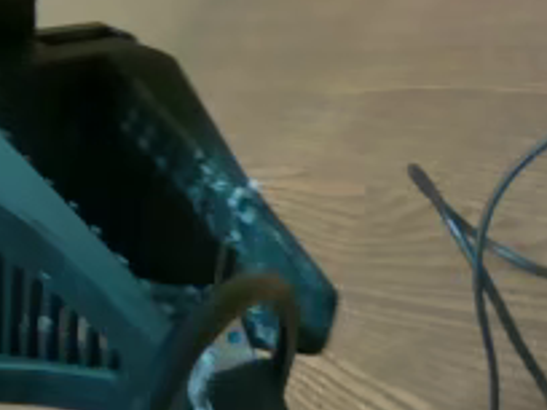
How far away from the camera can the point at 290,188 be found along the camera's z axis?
724 mm

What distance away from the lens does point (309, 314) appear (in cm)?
16.9

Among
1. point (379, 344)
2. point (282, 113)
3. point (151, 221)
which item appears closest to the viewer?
point (151, 221)

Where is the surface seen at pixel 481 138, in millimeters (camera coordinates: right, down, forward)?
(130, -42, 609)

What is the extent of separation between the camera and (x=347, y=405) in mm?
530

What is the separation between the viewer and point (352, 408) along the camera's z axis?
1.721ft

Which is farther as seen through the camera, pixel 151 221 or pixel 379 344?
pixel 379 344

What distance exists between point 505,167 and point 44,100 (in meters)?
0.430

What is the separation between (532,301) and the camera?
0.494m

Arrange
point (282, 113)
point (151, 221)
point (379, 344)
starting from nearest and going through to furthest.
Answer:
point (151, 221)
point (379, 344)
point (282, 113)

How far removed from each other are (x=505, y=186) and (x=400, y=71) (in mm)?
194

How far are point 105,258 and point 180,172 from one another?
44 mm

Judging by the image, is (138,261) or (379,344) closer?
(138,261)

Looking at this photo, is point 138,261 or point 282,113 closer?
point 138,261

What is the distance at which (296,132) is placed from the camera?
77.4 cm

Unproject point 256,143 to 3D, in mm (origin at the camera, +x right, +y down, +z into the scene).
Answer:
(-19, -55, 813)

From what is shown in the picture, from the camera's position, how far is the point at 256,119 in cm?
84.4

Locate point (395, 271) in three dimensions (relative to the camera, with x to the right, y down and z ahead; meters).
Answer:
(0.075, 0.044, 0.579)

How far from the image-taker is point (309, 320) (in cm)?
17.0

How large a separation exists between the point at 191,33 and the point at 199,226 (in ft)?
3.067

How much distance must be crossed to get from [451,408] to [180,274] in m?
0.321

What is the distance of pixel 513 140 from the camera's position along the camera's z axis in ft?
1.930

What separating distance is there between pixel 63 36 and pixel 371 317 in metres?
0.392
